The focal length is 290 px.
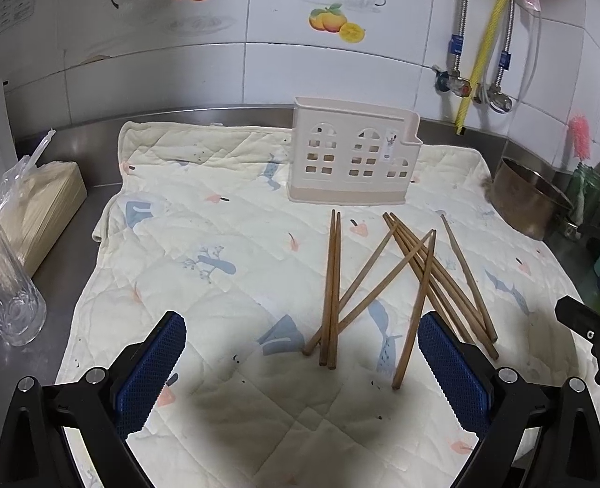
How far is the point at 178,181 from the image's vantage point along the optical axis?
415 millimetres

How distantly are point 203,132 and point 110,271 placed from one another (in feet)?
0.82

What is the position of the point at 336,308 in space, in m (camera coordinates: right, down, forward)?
(0.035, 0.062, 0.270)

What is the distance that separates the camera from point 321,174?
1.292ft

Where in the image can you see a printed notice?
[7,19]

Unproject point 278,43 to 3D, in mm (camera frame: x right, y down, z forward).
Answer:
(-36, -323, 384)

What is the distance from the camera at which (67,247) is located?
30.6 cm

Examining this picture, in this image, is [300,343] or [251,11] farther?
[251,11]

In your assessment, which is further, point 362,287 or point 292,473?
point 362,287

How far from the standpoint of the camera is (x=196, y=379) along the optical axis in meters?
0.20

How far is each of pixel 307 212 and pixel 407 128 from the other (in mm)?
216

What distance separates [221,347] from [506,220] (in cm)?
52.0

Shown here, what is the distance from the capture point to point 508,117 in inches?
21.28

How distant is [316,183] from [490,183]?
17.91 inches

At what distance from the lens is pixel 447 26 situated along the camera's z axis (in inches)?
15.17

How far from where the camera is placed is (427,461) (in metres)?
0.16

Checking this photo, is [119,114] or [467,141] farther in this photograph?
[467,141]

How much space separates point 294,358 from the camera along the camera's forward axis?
9.09 inches
